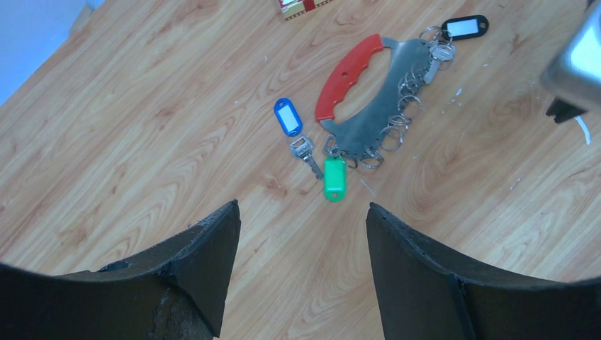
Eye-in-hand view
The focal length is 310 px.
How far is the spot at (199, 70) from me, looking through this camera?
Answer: I'd say 39.1 cm.
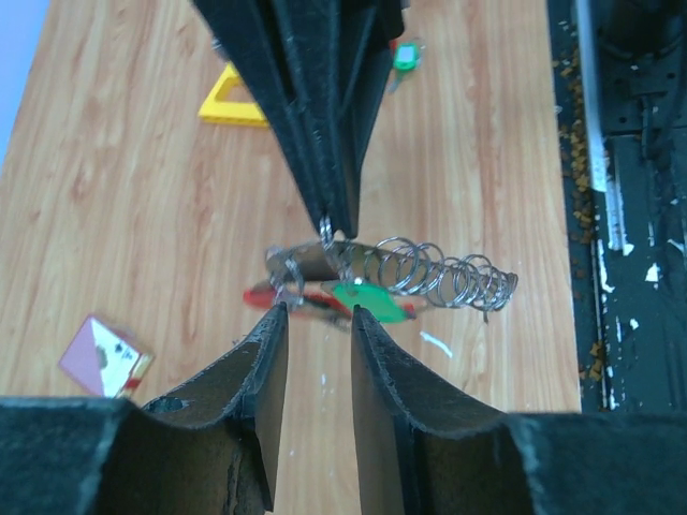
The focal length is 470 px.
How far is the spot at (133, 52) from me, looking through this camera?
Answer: I'd say 62.5 cm.
